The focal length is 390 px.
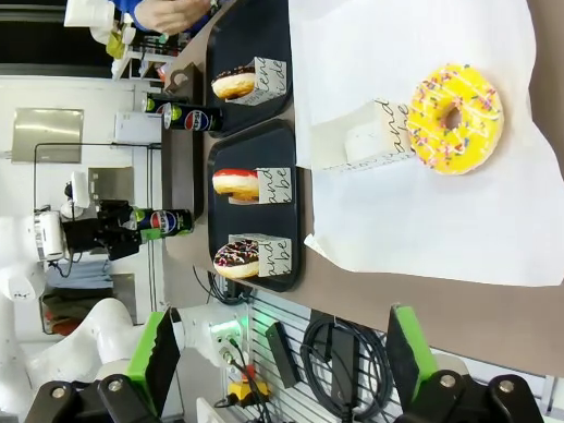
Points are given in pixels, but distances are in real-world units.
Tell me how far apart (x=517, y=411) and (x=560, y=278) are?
215 millimetres

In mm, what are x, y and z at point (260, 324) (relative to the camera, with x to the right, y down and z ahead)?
(-53, 287, 976)

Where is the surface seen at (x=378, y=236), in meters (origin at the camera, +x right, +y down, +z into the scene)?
(0.102, 0.026, 0.410)

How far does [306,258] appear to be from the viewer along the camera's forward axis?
21.91 inches

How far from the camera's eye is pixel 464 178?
0.325 meters

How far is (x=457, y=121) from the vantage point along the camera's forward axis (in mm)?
307

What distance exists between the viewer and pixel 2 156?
3.119 meters

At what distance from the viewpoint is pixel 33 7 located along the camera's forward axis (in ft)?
10.186

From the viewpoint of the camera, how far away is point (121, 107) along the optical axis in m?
3.771

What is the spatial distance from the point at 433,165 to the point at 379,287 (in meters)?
0.171

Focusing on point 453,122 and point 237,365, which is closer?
point 453,122

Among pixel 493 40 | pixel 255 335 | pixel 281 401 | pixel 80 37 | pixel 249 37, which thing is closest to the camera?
pixel 493 40

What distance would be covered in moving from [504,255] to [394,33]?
0.246 metres

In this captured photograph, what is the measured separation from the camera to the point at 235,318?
1.053m

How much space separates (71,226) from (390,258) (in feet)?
1.673

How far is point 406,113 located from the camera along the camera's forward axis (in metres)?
0.367

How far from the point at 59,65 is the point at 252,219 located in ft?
12.391

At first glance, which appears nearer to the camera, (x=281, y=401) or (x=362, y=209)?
(x=362, y=209)

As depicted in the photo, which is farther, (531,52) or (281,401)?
(281,401)

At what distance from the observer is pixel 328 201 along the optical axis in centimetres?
46.6

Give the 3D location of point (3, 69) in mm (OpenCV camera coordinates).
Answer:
(-2757, -1408, 3045)

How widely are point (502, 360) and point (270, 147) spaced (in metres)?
0.457

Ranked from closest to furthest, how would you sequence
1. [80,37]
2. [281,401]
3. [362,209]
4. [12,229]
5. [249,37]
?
[362,209] → [12,229] → [249,37] → [281,401] → [80,37]
